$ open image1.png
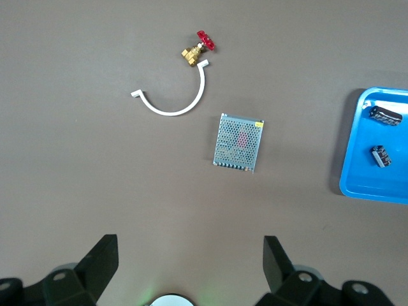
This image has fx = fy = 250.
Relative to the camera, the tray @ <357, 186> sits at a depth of 0.618 meters.
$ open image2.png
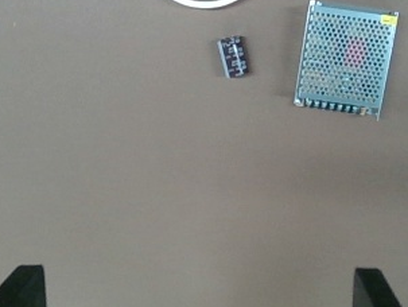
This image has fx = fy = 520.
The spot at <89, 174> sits 0.707 meters from the camera.
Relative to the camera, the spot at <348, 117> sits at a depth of 0.647 meters.
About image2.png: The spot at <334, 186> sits 0.674 meters from the camera.
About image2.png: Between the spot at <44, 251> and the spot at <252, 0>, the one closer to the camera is the spot at <252, 0>.
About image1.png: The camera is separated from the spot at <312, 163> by 0.619 meters.
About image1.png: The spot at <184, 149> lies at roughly 0.629 meters from the camera.
